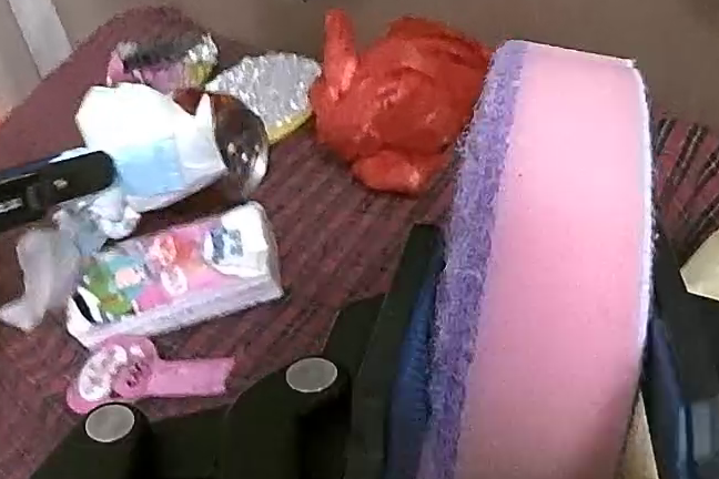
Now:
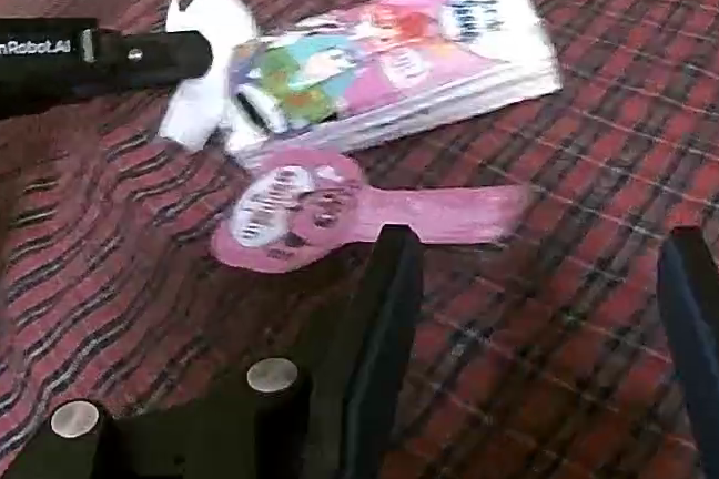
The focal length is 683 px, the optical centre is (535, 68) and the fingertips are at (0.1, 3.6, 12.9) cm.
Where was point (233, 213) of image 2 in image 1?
[79, 378]
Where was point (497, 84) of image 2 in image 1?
[238, 292]
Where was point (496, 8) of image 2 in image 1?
[239, 236]
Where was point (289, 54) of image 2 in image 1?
[108, 267]
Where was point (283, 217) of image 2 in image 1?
[108, 380]
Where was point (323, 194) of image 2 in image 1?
[132, 365]
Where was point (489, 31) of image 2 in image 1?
[232, 255]
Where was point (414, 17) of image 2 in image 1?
[186, 243]
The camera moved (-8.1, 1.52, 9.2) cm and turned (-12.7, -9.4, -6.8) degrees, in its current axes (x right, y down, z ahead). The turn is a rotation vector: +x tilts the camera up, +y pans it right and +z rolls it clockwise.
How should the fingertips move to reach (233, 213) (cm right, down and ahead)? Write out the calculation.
Match in image 1: (79, 378)
Lens distortion: too large to triangulate
Estimated depth ≈ 18.8 cm
Right of the camera ≈ -9.1 cm
Down from the camera ≈ 4.4 cm
From the fingertips = (right, down, depth) - fingertips = (-9.1, 4.4, 18.8) - (0.1, 3.6, 12.9) = (-9.2, 0.8, 5.9) cm
Would closing now pinch that exact spot? no
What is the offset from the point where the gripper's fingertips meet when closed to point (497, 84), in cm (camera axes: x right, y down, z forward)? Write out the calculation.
Match in image 1: (238, 292)
Lens distortion: too large to triangulate
Estimated depth ≈ 21.8 cm
Right of the camera = (x - centre x) · depth / focal length = (497 - 535) · 21.8 / 683 = -1.2 cm
Down from the camera = (y - centre y) · depth / focal length = (84 - 68) · 21.8 / 683 = 0.5 cm
From the fingertips = (right, down, depth) - fingertips = (-1.2, 0.5, 21.8) - (0.1, 3.6, 12.9) = (-1.3, -3.1, 8.9) cm
Would closing now pinch that exact spot? no
